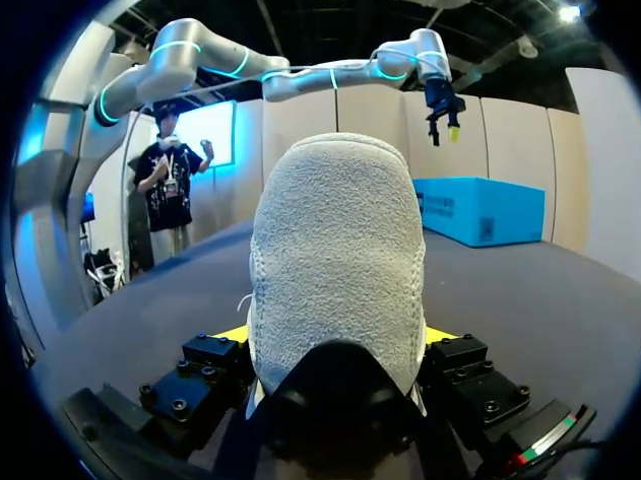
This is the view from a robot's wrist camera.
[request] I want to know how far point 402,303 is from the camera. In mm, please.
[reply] Around 59 millimeters.
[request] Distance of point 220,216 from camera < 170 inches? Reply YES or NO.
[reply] YES.
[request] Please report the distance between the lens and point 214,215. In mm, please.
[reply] Around 1853 millimeters.
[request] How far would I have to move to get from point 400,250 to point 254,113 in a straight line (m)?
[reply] Around 2.220 meters.
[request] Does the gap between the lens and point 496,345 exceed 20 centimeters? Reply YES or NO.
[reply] NO.
